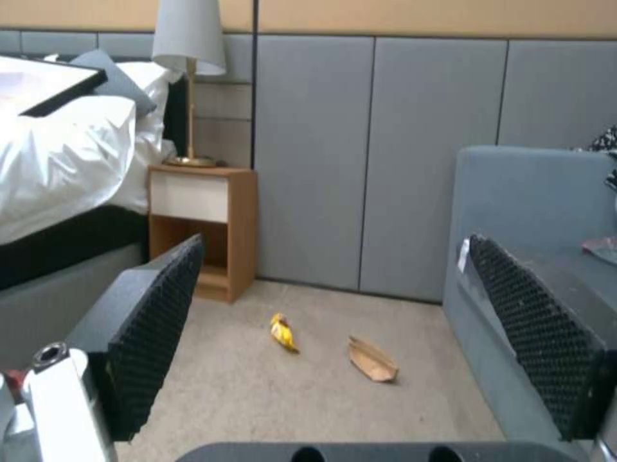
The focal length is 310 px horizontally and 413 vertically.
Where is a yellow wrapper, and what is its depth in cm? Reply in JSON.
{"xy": [283, 331], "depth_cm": 101.8}
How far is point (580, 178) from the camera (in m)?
1.092
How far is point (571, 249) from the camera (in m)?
1.082
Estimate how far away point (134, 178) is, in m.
1.157
